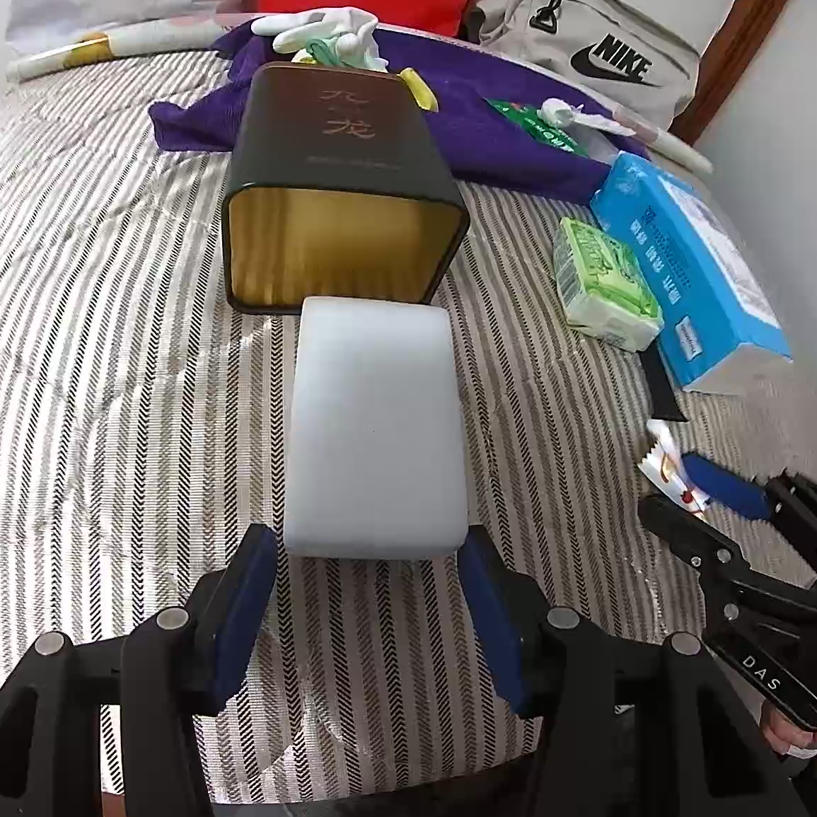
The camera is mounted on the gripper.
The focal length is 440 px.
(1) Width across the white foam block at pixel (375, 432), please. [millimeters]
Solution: 49 mm.
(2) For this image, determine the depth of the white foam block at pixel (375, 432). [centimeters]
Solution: 11.8 cm.
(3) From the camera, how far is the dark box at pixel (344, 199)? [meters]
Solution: 0.118 m.
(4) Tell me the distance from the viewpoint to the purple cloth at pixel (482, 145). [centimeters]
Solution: 21.1 cm.
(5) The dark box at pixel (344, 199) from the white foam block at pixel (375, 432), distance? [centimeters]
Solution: 7.1 cm.
